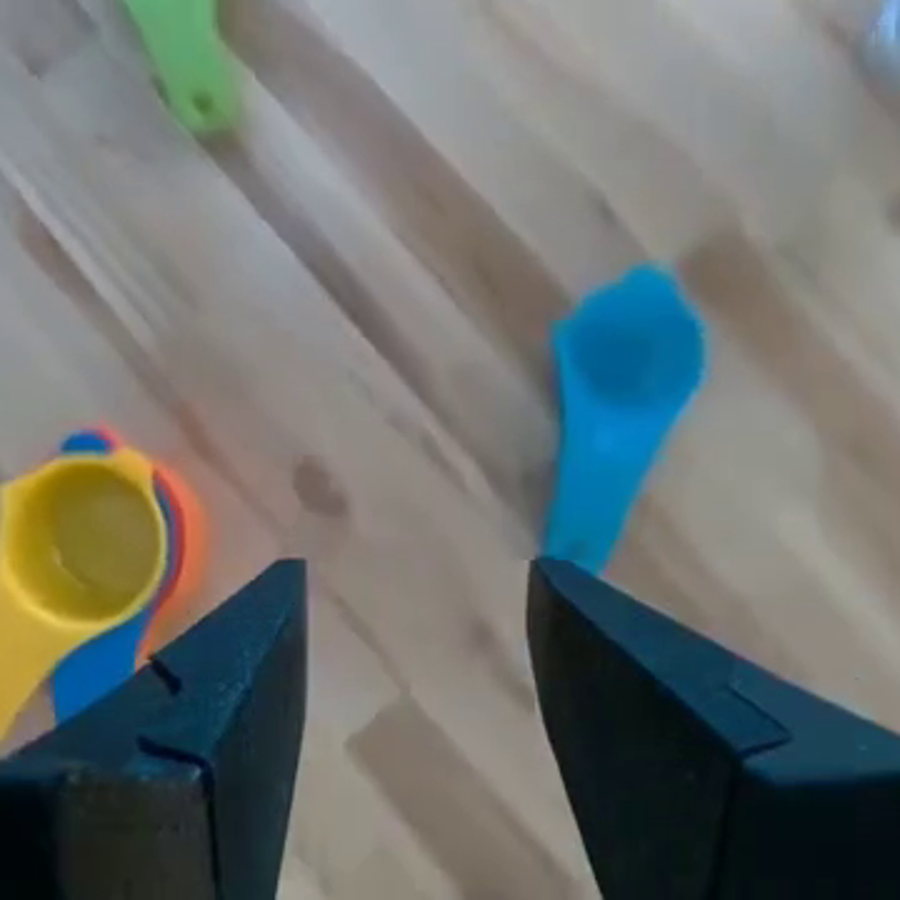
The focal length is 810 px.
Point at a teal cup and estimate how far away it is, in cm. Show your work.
Position in the image: (623, 376)
Opposite edges: (621, 536), (631, 272)
Size in the image = √((631 - 621)² + (536 - 272)²) = 264 px
True size ≈ 11.7 cm
Distance = focal length × true size / size in the image = 810 × 11.7 / 264 = 35.9 cm
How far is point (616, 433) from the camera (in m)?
0.36
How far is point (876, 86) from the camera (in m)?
0.39
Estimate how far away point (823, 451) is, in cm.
37.4
